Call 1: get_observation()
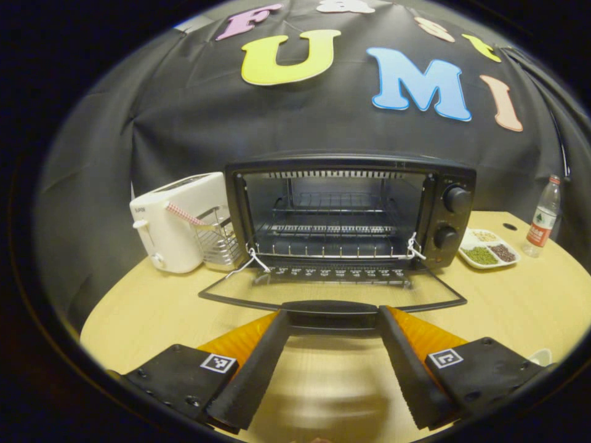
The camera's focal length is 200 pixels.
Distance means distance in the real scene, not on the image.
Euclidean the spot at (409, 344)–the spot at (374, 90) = 64.1cm
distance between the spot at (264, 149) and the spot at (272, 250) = 37.5cm
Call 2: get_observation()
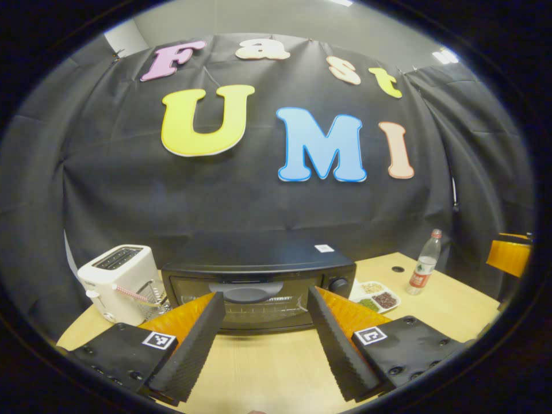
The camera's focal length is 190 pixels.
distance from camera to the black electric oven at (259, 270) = 27.8cm
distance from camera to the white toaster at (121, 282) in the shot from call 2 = 24.6cm
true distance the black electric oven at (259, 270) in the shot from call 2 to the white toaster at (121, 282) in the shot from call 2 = 29.6cm
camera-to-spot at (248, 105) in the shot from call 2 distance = 57.6cm
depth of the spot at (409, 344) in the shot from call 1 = 7.4cm
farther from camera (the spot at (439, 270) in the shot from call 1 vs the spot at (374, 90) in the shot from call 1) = the spot at (374, 90) in the shot from call 1
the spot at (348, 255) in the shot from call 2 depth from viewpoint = 68.2cm
